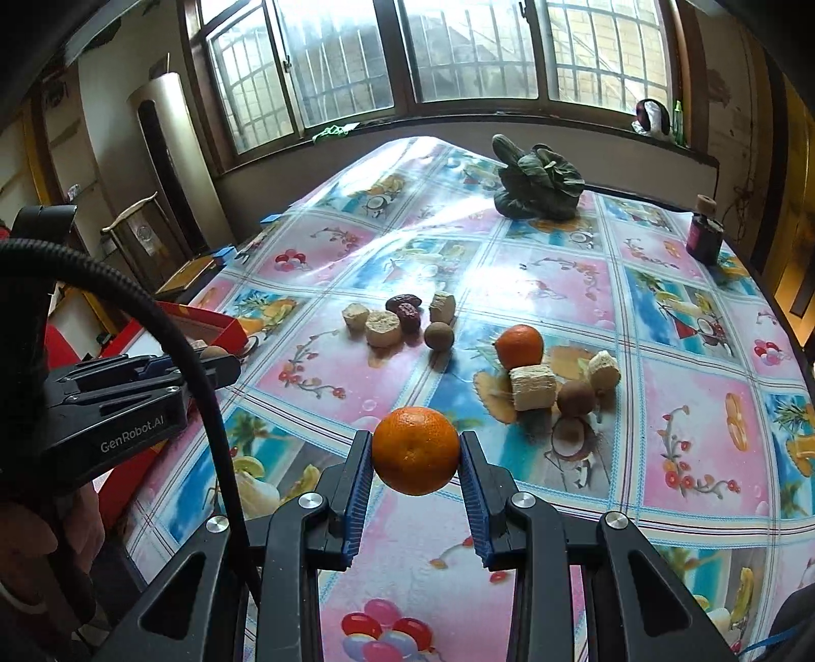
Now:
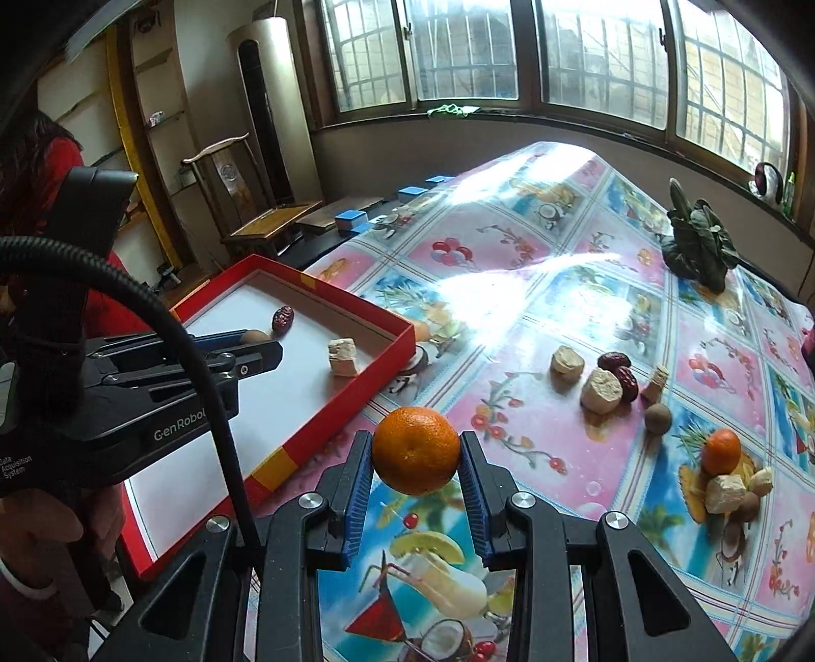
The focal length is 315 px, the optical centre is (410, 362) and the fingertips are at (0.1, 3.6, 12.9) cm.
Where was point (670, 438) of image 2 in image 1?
[462, 352]
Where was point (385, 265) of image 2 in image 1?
[241, 284]
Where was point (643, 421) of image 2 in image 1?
[424, 342]
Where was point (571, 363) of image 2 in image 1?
[354, 313]
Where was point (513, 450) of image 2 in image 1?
[305, 389]
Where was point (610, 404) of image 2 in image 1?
[386, 335]
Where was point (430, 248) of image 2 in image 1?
[274, 262]
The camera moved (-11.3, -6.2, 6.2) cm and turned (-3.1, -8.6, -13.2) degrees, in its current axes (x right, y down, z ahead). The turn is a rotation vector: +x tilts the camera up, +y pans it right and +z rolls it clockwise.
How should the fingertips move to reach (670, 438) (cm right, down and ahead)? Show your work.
Same point in image 1: (462, 352)
Lens distortion: too large to triangulate
Depth ≈ 16.6 cm
Right of the camera ≈ 19.0 cm
Down from the camera ≈ 5.6 cm
Offset = (right, down, depth) − fingertips = (19.0, 5.6, 16.6) − (0.1, 3.6, 12.9) = (18.9, 2.0, 3.7) cm
Between the fingers? no
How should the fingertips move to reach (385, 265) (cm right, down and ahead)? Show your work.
Same point in image 1: (241, 284)
Lens distortion: too large to triangulate
Depth ≈ 33.3 cm
Right of the camera ≈ -2.7 cm
Down from the camera ≈ -10.7 cm
Offset = (right, down, depth) − fingertips = (-2.7, -10.7, 33.3) − (0.1, 3.6, 12.9) = (-2.8, -14.3, 20.4) cm
Between the fingers? no
